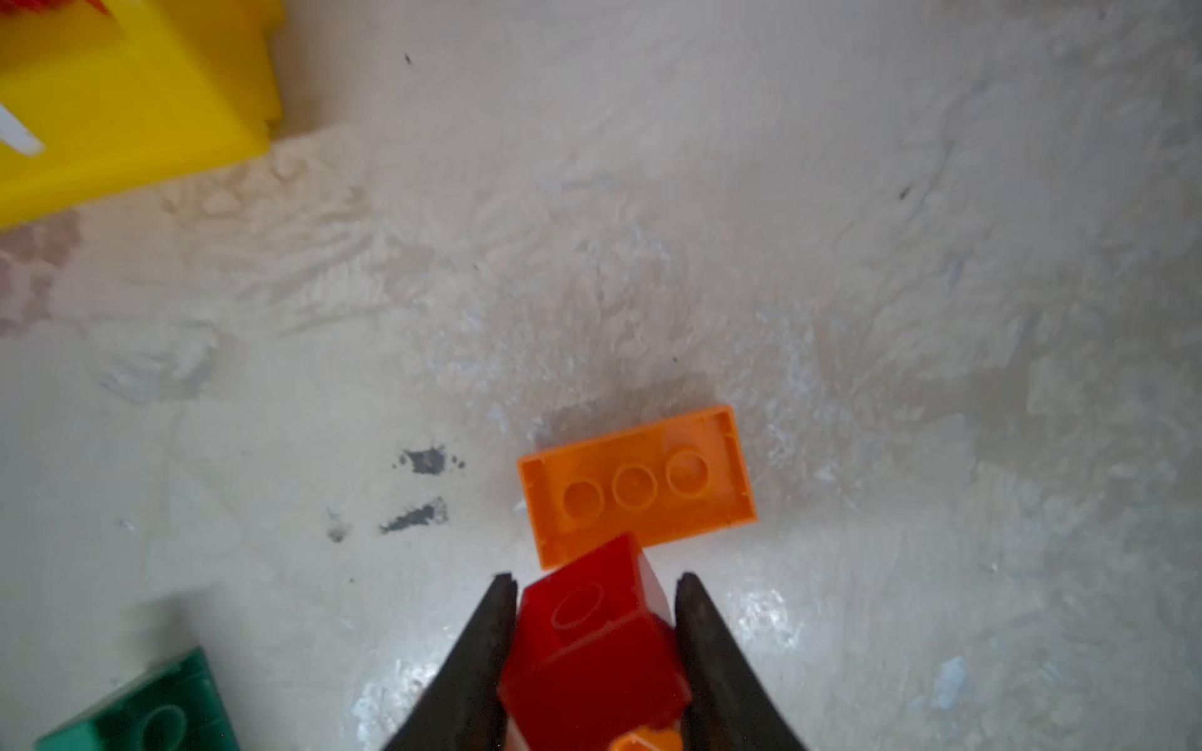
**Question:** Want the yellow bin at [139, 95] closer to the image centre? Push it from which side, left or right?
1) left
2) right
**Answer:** 1

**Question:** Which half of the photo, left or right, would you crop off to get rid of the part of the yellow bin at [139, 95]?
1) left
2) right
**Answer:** 1

